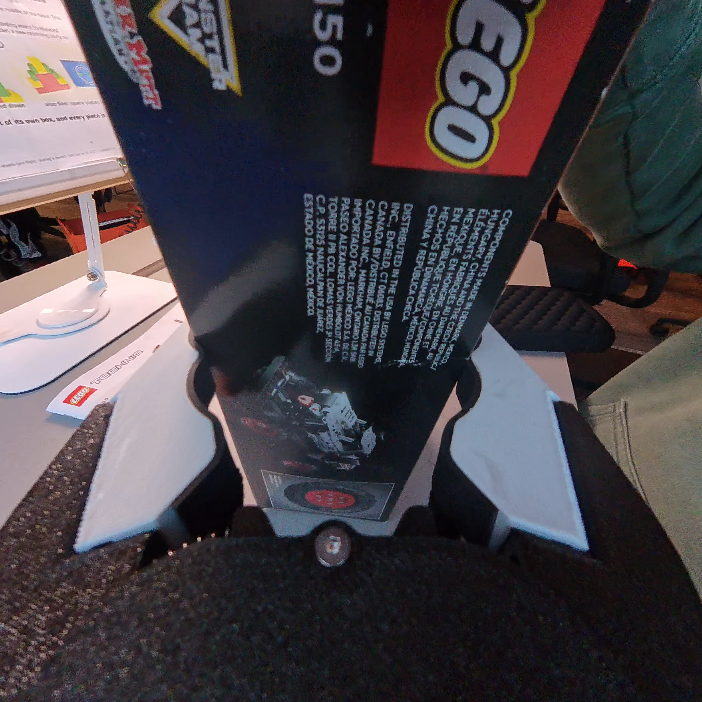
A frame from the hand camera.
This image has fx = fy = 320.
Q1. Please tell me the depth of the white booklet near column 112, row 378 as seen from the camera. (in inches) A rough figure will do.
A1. Roughly 12 inches from the viewpoint.

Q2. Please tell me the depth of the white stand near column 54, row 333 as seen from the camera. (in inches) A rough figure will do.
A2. Roughly 14 inches from the viewpoint.

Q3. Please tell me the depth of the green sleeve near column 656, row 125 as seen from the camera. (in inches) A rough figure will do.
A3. Roughly 8 inches from the viewpoint.

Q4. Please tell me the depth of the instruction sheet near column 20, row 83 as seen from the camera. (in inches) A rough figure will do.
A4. Roughly 11 inches from the viewpoint.

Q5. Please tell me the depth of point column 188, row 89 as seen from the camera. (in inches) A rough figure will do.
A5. Roughly 2 inches from the viewpoint.

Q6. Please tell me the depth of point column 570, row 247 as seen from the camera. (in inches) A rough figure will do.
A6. Roughly 45 inches from the viewpoint.

